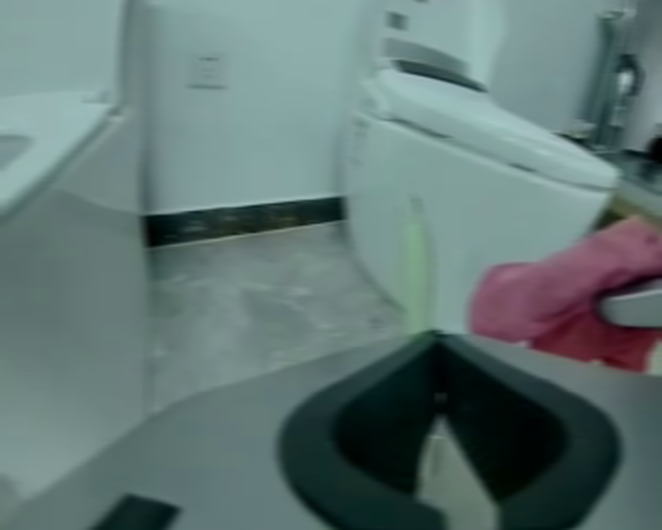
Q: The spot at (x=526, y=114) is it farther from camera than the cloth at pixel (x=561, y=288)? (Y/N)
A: Y.
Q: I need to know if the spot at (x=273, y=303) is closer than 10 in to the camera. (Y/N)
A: N.
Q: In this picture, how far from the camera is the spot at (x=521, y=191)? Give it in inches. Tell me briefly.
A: Looks like 13 in.
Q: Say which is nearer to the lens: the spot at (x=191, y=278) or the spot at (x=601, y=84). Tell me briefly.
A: The spot at (x=191, y=278) is nearer the lens.
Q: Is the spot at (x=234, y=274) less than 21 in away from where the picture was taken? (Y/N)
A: N.
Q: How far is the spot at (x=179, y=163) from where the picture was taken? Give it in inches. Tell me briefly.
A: Approximately 27 in.
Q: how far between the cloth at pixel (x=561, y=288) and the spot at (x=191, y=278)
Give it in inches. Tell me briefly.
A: Around 30 in.
